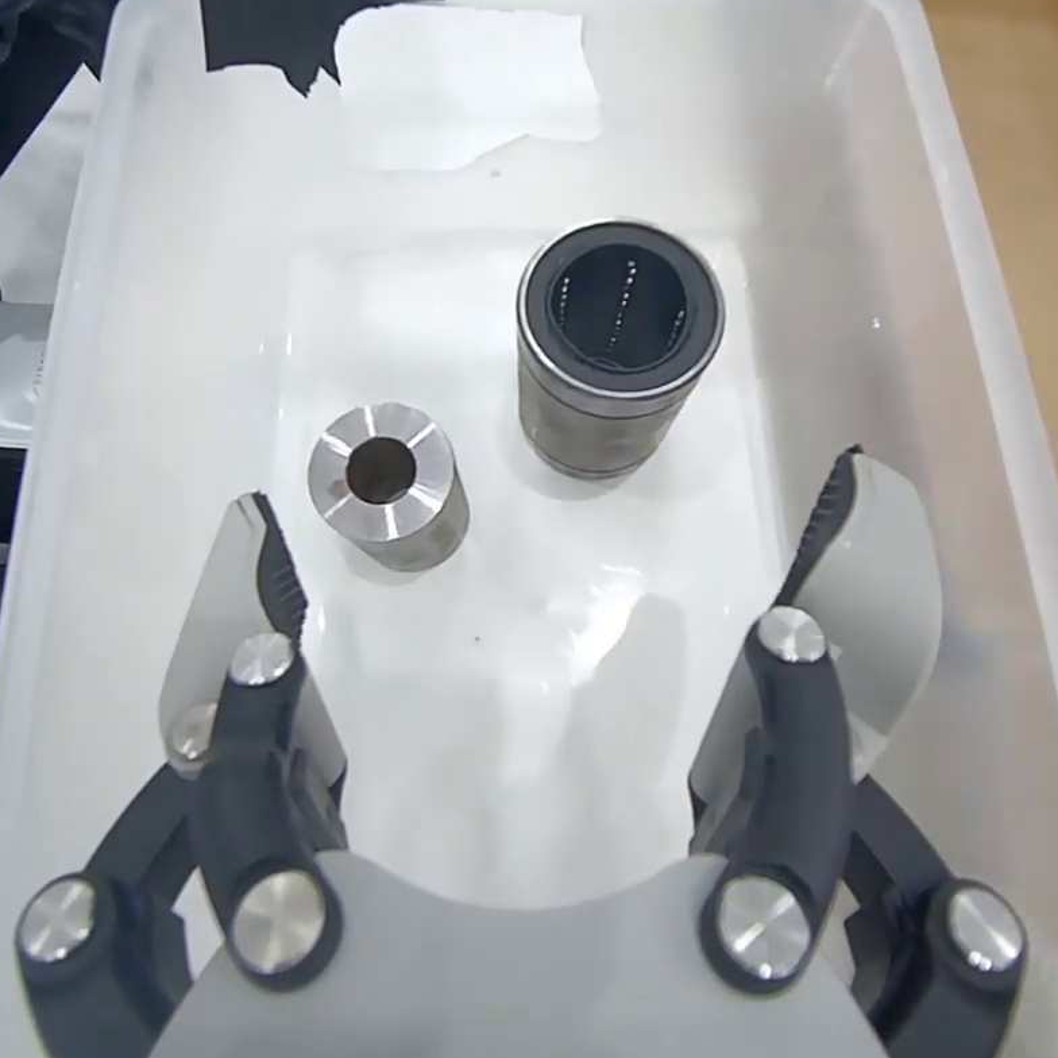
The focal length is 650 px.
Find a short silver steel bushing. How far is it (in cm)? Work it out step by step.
Location: (390, 487)
Opposite edges: (343, 535), (444, 434)
Size in the image = √((444 − 343)² + (535 − 434)²) = 143 px
Real size ≈ 3.6 cm
Depth = focal length × real size ÷ size in the image = 650 × 3.6 ÷ 143 = 16.4 cm
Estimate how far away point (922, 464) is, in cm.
14.6
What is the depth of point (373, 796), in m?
0.190
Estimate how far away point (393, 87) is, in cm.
17.7
